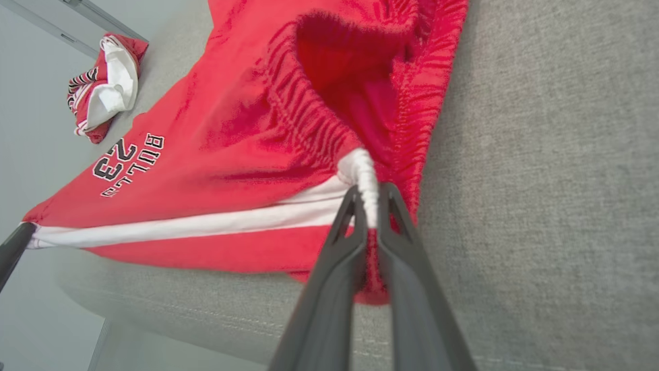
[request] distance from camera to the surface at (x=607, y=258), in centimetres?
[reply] 9.0 centimetres from the camera.
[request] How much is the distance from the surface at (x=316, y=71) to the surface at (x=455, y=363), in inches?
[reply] That's roughly 4.9 inches.
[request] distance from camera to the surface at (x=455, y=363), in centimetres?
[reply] Somewhere near 5.4 centimetres.
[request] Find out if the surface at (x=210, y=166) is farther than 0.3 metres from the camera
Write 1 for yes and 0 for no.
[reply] 0
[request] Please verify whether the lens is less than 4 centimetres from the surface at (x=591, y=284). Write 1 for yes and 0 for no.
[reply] 0
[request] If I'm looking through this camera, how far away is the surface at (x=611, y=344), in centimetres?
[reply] Close to 8.7 centimetres.
